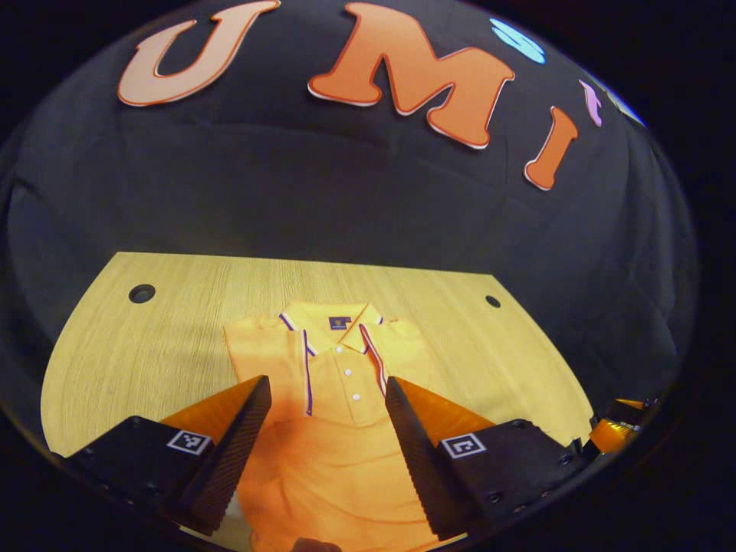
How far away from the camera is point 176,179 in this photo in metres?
0.308

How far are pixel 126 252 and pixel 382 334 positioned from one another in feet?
2.061

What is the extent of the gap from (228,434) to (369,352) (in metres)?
0.324

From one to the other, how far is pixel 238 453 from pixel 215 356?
0.276 meters

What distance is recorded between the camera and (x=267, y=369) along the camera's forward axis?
293 millimetres

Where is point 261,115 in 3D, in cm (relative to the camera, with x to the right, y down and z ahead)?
(-15.1, -28.9, 27.8)

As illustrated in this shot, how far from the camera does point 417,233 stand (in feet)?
1.866

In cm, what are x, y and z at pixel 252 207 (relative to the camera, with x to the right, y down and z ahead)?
(-21.4, -15.0, 41.1)

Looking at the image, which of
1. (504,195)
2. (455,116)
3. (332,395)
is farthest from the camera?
(504,195)

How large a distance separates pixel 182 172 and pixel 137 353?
1.166ft

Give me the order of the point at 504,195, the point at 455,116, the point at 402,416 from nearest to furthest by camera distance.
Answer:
the point at 402,416 < the point at 455,116 < the point at 504,195

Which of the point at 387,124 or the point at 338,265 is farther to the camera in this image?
the point at 338,265

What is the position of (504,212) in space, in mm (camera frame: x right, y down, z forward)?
(370, -188, 562)

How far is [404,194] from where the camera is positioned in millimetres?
473

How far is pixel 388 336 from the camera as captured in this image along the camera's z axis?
0.412m

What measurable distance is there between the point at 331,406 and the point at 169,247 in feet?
1.634

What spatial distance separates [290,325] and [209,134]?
1.280 ft

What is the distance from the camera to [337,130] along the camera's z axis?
33.7 cm

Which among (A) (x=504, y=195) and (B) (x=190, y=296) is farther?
(A) (x=504, y=195)

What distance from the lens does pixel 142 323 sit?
269 mm

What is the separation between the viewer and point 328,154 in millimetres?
370

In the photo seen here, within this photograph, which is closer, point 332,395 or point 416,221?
point 332,395

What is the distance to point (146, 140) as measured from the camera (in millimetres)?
221
